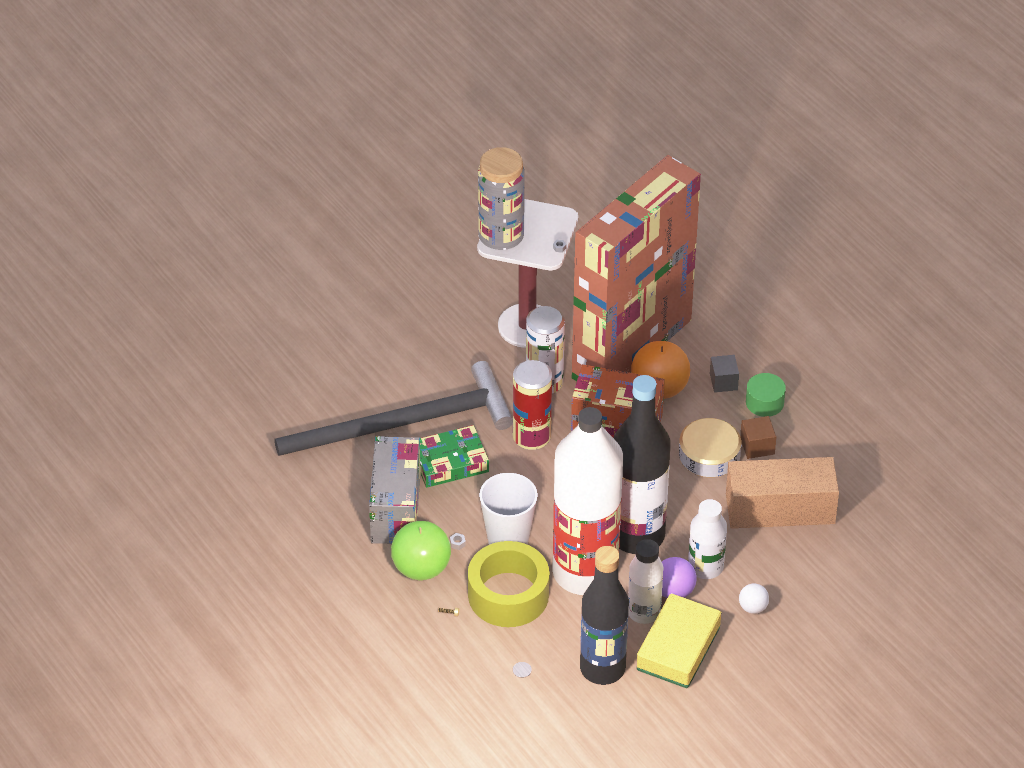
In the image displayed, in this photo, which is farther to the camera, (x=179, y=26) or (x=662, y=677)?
(x=179, y=26)

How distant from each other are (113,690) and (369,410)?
22.89 inches

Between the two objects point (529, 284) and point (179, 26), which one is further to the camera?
point (179, 26)

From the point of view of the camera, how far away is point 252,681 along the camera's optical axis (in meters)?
4.286

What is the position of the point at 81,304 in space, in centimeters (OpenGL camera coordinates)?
(-61.9, 11.4, -473.6)

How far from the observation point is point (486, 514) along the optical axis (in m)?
4.369

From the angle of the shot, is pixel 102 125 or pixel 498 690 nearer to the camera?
pixel 498 690

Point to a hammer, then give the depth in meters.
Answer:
[408,415], 4.566 meters

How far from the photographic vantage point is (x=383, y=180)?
4908 millimetres

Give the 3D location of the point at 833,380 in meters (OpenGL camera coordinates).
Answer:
(0.453, 0.005, -4.643)

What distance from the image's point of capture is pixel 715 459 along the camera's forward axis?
177.07 inches

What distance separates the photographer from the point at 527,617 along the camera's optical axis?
4.341 meters

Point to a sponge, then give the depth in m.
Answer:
[678,640], 4.290 m

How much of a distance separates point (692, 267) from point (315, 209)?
0.600m

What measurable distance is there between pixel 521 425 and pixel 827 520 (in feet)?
1.435

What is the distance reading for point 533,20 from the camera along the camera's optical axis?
5.147 meters

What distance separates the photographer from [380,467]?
174.26 inches

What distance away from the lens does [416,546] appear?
14.269ft

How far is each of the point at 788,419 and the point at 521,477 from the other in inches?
16.90
